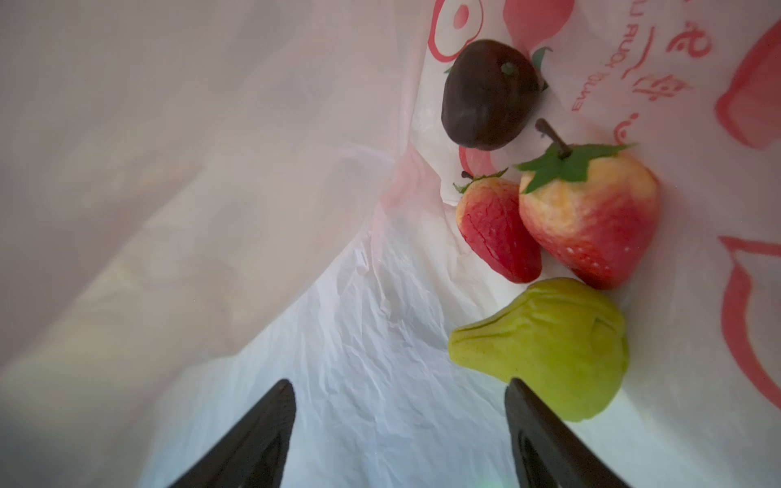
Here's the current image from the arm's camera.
Q: State whether the dark purple ball at x=490, y=92 appears left or right of the gripper.
A: right
Q: State whether the wrinkled green pear at x=549, y=346 appears left or right of the gripper.
A: right
Q: Still short of the wrinkled green pear at x=549, y=346 after the jaws advance 2 in straight ahead? Return a boolean.
A: false
Q: how much further forward from the fingertips to the dark purple ball at x=490, y=92
Report lengths in inches.
A: 4.9 in
